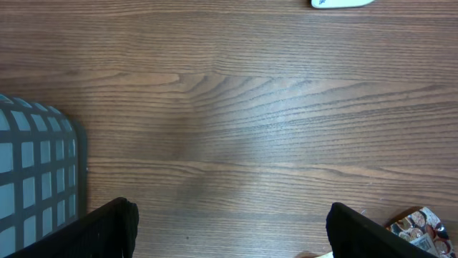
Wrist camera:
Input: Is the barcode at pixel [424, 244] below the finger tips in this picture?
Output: Yes.
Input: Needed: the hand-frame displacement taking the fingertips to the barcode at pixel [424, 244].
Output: 27.5 cm to the right, 21.7 cm down and 15.1 cm forward, gripper frame.
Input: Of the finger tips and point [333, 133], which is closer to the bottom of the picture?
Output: The finger tips are closer to the bottom edge than point [333, 133].
